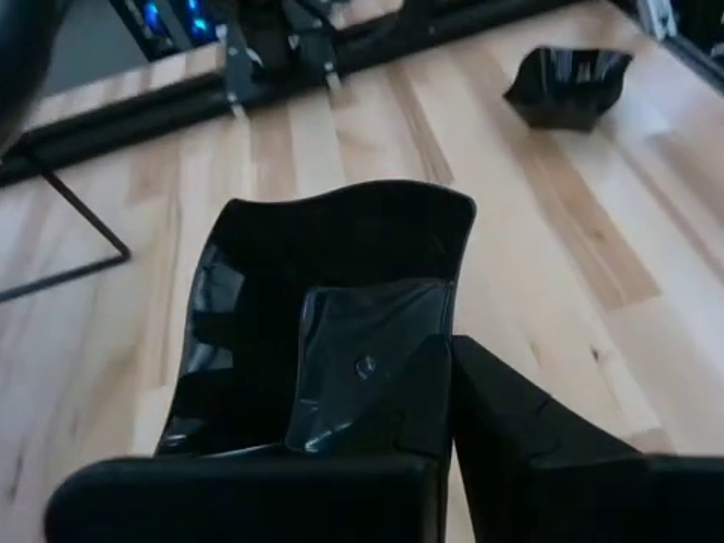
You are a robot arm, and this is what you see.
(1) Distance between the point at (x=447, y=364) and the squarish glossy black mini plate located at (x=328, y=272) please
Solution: ~6.5 centimeters
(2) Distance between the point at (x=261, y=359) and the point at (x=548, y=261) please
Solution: ~23.6 centimeters
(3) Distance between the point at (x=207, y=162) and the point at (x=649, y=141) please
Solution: ~40.5 centimeters
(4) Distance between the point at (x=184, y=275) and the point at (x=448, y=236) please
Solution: ~32.6 centimeters
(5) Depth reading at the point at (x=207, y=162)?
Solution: ~50.6 centimeters
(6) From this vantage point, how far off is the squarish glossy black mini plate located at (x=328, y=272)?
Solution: ~14.6 centimeters
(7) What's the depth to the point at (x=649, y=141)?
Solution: ~36.4 centimeters
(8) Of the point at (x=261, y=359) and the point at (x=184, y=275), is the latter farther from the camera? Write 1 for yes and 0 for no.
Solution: 1
